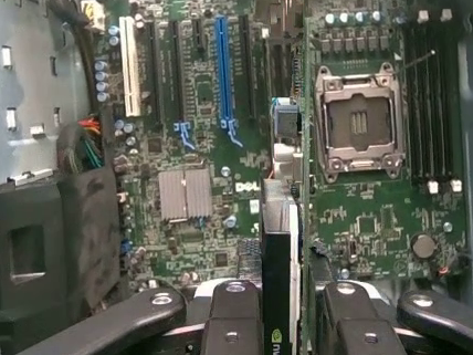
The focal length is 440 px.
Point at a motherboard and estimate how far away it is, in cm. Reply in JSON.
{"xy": [198, 81], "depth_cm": 38.7}
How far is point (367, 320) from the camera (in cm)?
8.9
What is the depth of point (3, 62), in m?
0.265
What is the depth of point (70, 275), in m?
0.279
